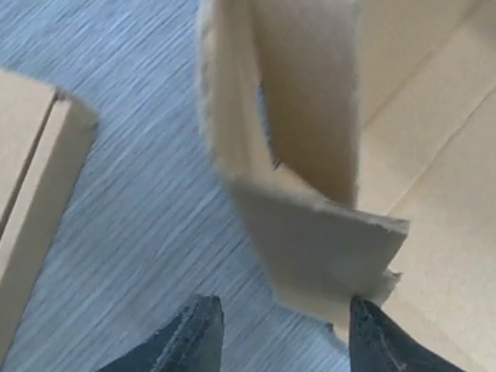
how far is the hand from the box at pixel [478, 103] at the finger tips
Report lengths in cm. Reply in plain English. Roughly 12.8cm.
